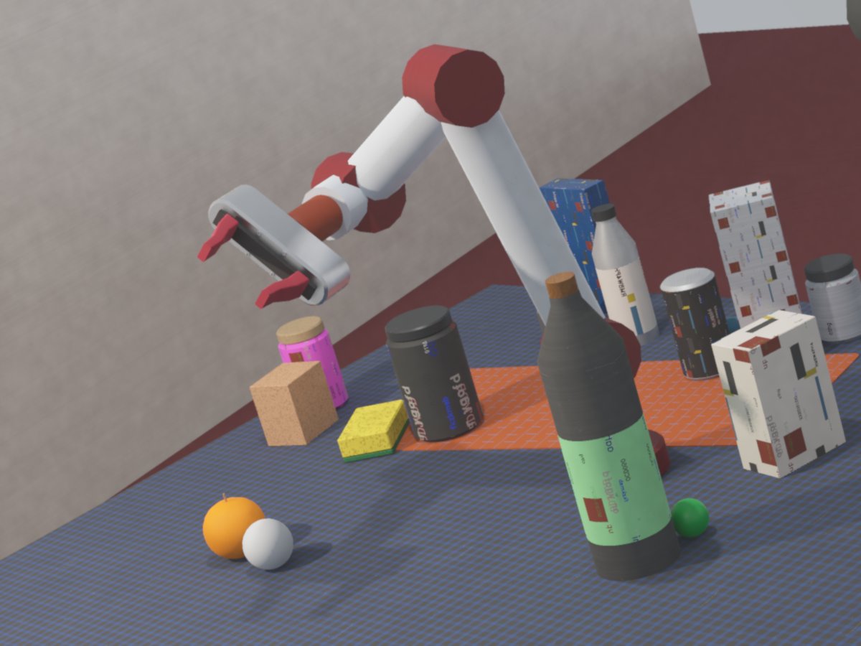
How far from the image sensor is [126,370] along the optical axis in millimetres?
5718

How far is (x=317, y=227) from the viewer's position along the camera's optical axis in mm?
2437

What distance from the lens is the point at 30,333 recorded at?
5.477 meters

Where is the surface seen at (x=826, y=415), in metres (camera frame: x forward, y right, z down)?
(2.462, 0.422, 0.099)

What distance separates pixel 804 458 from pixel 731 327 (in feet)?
1.267

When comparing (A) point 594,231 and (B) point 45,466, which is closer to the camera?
(A) point 594,231

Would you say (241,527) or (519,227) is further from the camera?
(241,527)

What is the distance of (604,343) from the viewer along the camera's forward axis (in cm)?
224.7

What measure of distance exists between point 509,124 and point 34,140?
1.909 m

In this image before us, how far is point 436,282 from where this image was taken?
260.11 inches

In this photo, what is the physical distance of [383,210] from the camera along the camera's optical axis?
251.7 centimetres

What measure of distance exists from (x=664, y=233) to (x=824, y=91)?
124.2 centimetres

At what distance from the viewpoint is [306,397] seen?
295.8 centimetres

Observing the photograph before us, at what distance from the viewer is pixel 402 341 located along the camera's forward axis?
2786 millimetres

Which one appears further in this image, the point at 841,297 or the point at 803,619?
the point at 841,297

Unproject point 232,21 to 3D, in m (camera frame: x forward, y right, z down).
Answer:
(6.055, -0.519, -0.790)

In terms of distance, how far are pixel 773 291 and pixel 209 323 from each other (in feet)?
11.122
